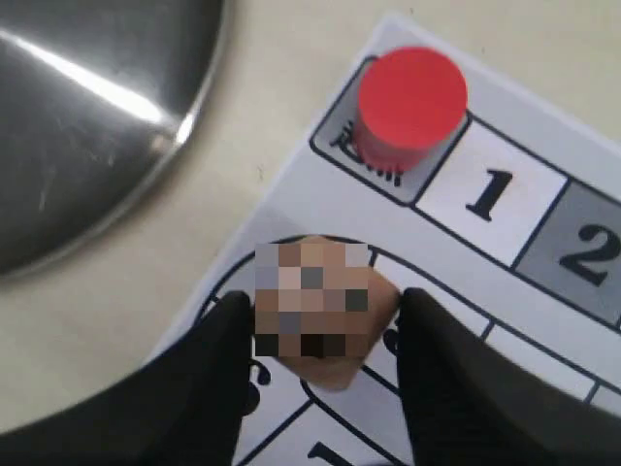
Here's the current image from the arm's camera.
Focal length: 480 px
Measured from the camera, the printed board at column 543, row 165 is 20cm away.
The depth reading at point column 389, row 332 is 20cm.
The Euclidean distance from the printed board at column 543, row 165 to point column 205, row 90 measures 14cm.
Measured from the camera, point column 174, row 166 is 21cm away.
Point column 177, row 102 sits 21cm from the camera.
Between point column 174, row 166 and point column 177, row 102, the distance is 3cm.
